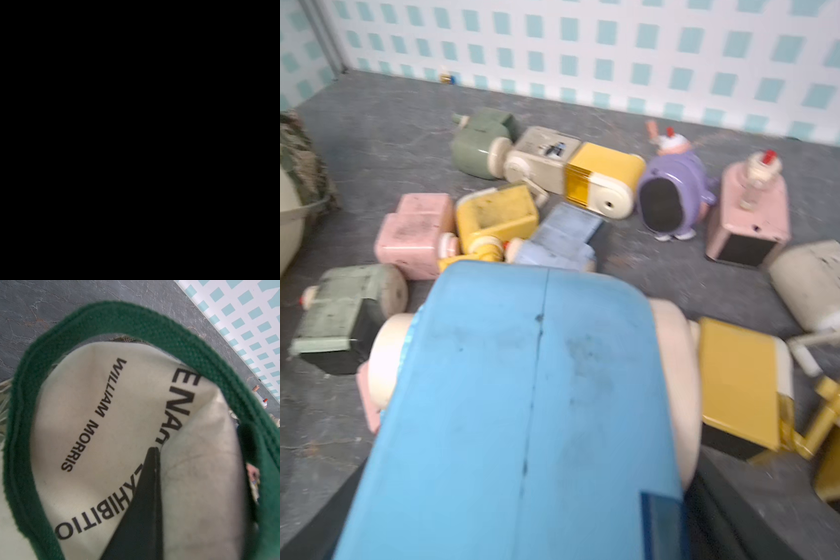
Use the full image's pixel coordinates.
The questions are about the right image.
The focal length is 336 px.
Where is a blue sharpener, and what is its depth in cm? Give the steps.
Pixel: (523, 409)
Opposite edges: (381, 414), (670, 414)
Span in pixels = 670 - 381 = 289 px
Physical span ≈ 5.7 cm
Distance = focal length × physical span / span in pixels = 336 × 5.7 / 289 = 6.6 cm
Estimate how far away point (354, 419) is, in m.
0.284
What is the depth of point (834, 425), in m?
0.253
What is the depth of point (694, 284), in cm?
34.5
